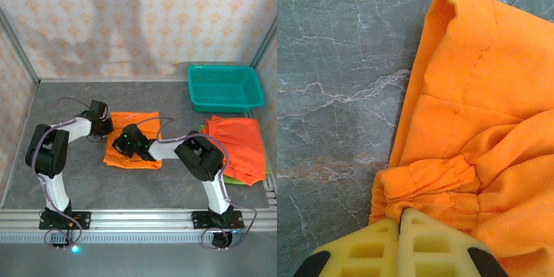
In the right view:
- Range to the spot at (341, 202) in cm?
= 9.7
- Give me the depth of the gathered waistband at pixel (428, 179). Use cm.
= 9.2
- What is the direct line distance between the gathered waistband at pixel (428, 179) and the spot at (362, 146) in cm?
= 3.2
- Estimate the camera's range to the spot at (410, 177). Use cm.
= 9.0
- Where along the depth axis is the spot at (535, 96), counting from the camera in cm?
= 10.9
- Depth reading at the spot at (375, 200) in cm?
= 9.7
